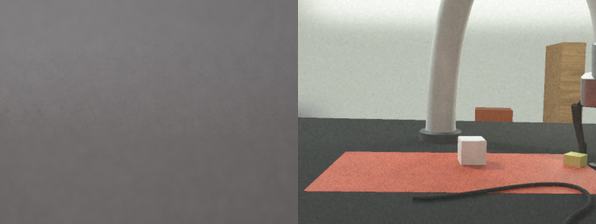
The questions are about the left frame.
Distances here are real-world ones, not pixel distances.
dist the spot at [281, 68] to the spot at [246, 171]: 39 mm.
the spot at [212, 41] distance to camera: 105 mm.
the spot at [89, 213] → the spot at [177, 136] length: 46 mm.
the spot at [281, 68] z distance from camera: 109 mm.
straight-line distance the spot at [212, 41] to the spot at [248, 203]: 62 mm.
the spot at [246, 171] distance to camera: 111 mm.
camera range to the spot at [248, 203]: 112 mm.
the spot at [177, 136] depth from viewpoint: 107 mm.
